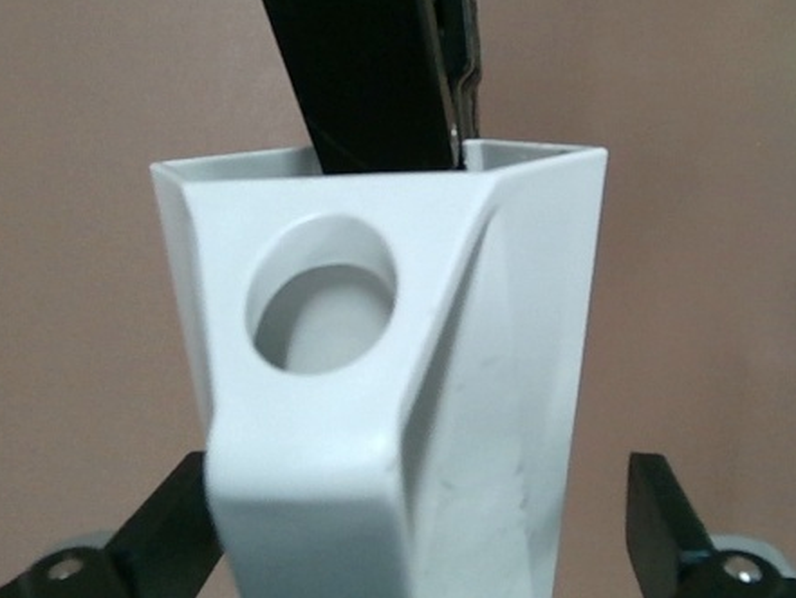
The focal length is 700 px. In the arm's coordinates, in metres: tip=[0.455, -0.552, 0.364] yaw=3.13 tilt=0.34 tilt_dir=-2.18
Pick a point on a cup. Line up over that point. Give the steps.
Cup: pixel (394, 407)
Where the gripper would land: (427, 496)
Gap right in the picture ≈ -0.014 m
Gap up in the picture ≈ 0.024 m
Picture right, in the arm's axes = (cos(yaw), sin(yaw)) = (cos(3.13), sin(3.13)) = (-1.000, 0.012)
Picture up, in the arm's axes = (-sin(yaw), cos(yaw)) = (-0.012, -1.000)
Move = gap right × picture right + gap up × picture up = -0.014 × (-1.000, 0.012) + 0.024 × (-0.012, -1.000) = (0.014, -0.024) m
Goal = tip + move = (0.455, -0.552) + (0.014, -0.024) = (0.469, -0.576) m
Distance to move = √(0.014² + (-0.024)²) = 0.028 m
Lined up before the move (within 0.02 m)? 0.028 ≥ 0.02, so no
